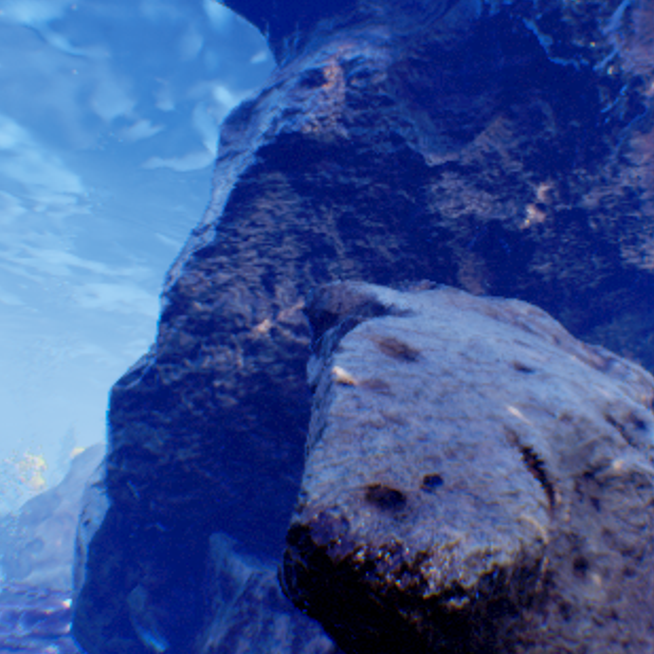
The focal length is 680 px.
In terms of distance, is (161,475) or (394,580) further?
(161,475)

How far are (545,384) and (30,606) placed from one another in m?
6.05

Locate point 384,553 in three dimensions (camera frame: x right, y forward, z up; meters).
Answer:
(0.14, 1.64, -0.51)

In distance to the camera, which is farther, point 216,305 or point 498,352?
point 216,305

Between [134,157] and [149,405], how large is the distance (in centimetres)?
1478

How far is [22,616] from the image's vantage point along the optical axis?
6.99 meters

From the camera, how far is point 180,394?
5.01 meters

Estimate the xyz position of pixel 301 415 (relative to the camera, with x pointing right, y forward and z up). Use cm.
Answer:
(-15, 492, -59)

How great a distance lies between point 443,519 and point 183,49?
13.8 m

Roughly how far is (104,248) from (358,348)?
24.5 metres

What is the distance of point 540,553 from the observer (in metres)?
1.98

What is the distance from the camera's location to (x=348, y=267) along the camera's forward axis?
497 centimetres

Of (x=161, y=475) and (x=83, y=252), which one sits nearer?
(x=161, y=475)

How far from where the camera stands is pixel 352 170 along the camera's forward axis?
4.85 metres

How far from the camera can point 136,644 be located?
6.03m

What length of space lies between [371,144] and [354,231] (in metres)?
0.65

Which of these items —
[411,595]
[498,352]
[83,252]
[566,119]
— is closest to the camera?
[411,595]

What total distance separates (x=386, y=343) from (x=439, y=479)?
93 cm

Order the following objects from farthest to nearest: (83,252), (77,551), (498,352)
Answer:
(83,252)
(77,551)
(498,352)

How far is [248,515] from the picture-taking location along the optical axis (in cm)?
539

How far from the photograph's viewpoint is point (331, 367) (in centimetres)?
250

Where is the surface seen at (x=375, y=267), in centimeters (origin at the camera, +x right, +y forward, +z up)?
(37, 494, 46)

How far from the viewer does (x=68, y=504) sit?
510 inches
